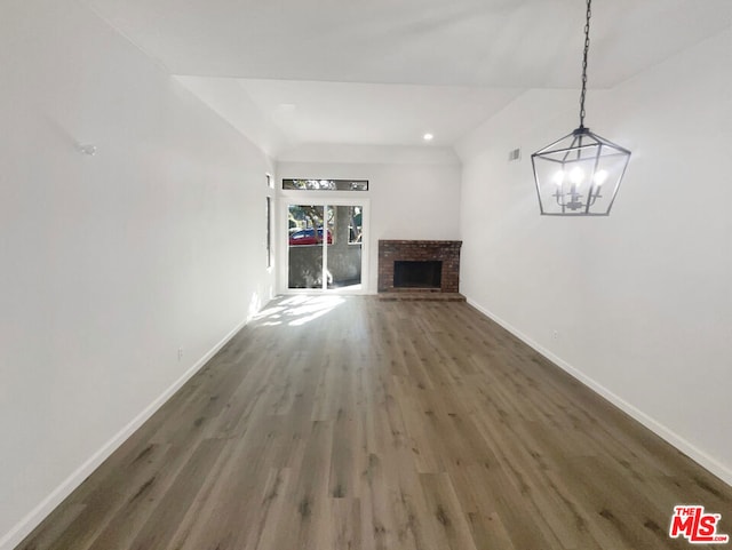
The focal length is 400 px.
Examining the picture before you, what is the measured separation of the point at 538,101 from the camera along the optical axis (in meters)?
4.39

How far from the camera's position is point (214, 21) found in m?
2.29

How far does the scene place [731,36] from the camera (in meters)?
2.28

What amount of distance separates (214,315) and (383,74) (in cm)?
301

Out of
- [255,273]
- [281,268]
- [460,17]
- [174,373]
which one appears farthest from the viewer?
[281,268]

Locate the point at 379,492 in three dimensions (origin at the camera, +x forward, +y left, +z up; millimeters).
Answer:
(2182, -72, -1197)

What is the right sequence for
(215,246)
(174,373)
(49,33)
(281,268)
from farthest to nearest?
(281,268)
(215,246)
(174,373)
(49,33)

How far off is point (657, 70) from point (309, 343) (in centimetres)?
414

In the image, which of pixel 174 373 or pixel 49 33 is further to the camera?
pixel 174 373

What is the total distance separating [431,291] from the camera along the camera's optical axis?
825 centimetres

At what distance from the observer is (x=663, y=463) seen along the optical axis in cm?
247

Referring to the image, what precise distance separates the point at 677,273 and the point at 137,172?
12.3 feet

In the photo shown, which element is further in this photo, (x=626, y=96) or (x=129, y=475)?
(x=626, y=96)

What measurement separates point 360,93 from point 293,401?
343 centimetres

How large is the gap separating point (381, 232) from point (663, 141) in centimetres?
575

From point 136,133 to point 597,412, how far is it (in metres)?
4.01

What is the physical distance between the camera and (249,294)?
237 inches

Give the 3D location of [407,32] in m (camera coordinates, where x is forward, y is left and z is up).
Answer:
(2.40, -0.25, 1.47)

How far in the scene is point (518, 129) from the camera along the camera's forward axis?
5.28 m

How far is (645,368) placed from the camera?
2.98 m

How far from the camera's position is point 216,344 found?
450 cm

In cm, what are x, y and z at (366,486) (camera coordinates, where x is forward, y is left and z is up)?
(223, 0, -119)
